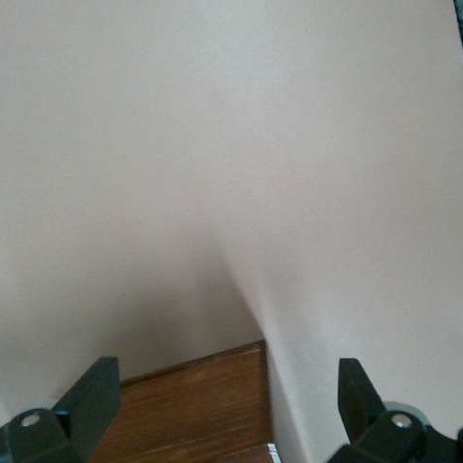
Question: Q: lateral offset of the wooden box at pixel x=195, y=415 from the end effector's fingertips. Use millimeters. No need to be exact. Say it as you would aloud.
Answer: Left fifty-two millimetres

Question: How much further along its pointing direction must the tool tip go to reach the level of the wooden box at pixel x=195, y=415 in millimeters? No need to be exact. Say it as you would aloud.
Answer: Two hundred thirty-three millimetres

